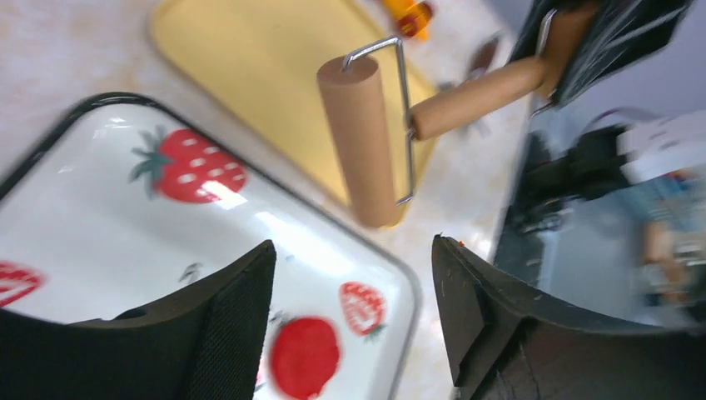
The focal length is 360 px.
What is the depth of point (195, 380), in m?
0.072
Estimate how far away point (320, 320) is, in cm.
33.1
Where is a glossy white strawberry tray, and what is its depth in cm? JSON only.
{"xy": [136, 207], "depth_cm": 27.0}
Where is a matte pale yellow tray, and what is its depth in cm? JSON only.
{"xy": [251, 46], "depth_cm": 35.2}
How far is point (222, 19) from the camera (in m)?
0.339
